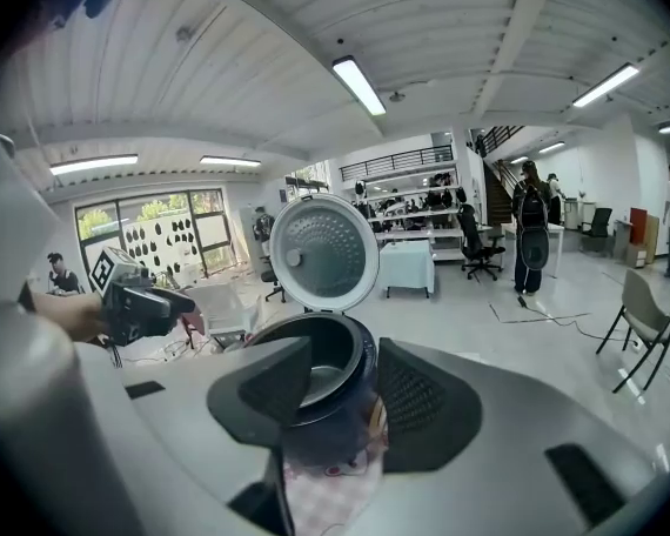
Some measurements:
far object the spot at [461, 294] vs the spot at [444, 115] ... The spot at [444, 115]
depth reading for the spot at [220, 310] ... 4.9 ft
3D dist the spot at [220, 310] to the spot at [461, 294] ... 8.9 ft
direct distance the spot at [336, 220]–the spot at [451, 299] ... 7.2 ft
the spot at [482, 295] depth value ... 5.9 ft
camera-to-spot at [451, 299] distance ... 6.4 ft
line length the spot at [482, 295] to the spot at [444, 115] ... 10.8 ft
